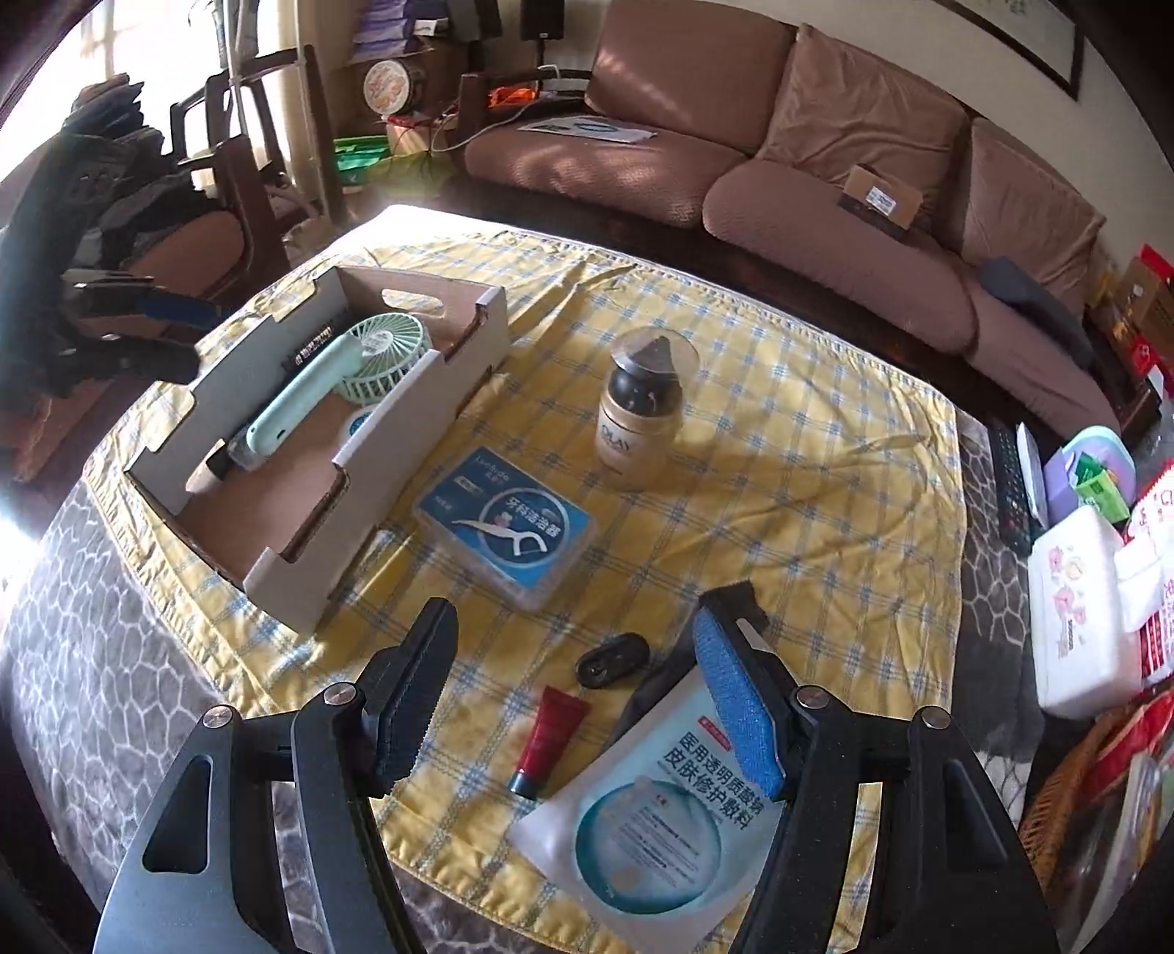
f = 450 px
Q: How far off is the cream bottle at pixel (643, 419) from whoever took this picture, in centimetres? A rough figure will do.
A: about 23 centimetres
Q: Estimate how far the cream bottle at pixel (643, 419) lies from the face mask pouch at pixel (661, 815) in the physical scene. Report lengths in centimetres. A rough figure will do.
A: about 20 centimetres
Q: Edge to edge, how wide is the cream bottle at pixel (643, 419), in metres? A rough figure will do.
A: about 0.04 metres
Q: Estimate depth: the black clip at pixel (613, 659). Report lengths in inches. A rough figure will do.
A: about 8 inches
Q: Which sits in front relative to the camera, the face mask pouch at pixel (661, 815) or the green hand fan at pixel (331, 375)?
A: the face mask pouch
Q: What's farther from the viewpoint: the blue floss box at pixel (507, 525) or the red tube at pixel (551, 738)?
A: the blue floss box
